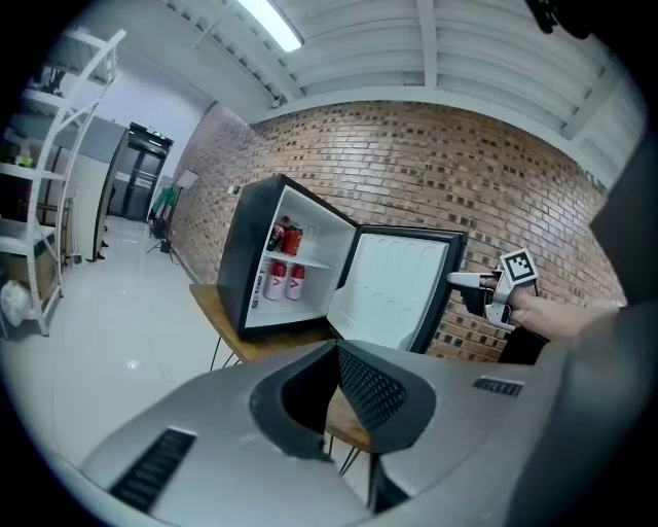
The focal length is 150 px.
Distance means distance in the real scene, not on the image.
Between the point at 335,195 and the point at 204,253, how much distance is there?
1.985m

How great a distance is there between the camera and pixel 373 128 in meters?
0.997

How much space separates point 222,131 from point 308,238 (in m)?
3.506

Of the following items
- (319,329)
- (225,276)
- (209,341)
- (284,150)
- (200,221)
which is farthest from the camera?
(200,221)

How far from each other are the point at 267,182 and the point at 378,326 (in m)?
0.580

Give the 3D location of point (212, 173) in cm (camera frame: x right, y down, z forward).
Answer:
(-198.4, -139.5, 199.1)

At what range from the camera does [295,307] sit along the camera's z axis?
2.173 feet

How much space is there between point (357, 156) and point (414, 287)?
3.392 feet

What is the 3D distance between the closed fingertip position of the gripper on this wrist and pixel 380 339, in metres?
0.445

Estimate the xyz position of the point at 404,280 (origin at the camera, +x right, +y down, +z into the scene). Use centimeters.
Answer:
(23.4, 7.3, 47.7)

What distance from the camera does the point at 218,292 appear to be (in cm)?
57.8

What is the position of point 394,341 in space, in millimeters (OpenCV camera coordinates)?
(191, 259, 432)

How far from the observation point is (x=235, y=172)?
1.658 metres

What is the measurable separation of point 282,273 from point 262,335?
0.260 m

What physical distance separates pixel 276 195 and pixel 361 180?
811mm

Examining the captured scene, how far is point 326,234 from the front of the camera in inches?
30.27

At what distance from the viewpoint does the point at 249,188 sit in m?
0.519

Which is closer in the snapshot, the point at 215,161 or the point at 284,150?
the point at 284,150

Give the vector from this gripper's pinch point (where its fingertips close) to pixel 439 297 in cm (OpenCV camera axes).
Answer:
(28.3, 5.6, 25.9)

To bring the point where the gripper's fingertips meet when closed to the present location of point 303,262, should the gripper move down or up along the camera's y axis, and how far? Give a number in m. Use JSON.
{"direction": "up", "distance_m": 0.035}

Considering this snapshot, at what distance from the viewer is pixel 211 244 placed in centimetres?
172.6

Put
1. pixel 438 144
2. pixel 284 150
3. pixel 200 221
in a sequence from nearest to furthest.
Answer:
pixel 438 144
pixel 284 150
pixel 200 221

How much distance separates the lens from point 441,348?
72.4cm

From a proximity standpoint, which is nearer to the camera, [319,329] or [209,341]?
[319,329]

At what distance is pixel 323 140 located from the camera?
1168mm

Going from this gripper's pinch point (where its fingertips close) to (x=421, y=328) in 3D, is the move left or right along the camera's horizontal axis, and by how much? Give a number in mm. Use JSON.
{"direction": "right", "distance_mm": 244}

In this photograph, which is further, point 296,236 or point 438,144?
point 438,144
